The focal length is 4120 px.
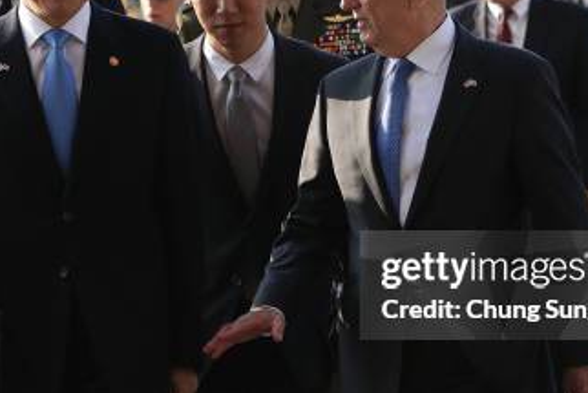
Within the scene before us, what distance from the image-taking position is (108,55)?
30.4 feet

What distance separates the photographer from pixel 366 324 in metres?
9.64

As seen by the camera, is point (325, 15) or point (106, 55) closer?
point (106, 55)

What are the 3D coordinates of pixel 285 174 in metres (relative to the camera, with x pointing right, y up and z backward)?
(-0.02, 0.06, -10.94)

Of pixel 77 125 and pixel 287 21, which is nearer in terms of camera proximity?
pixel 77 125

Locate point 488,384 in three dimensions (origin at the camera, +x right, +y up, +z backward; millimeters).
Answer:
(443, -429, -9394)

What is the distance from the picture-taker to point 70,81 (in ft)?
30.3

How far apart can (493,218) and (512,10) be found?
25.9 feet

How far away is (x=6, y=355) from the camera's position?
9.13m

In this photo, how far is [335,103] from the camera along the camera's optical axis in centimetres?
993

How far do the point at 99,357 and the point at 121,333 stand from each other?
8 cm

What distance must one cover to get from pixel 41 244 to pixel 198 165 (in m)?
0.47

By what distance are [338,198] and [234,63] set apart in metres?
1.06

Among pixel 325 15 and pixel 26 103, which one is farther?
pixel 325 15

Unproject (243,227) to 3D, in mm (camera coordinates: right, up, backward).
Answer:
(-133, -82, -10877)

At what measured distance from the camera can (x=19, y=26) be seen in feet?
30.6

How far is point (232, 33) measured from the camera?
1088 centimetres

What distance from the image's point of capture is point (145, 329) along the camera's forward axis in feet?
30.1

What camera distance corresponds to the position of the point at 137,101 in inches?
364

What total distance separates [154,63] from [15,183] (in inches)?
18.4

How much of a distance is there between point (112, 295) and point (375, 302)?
765 millimetres
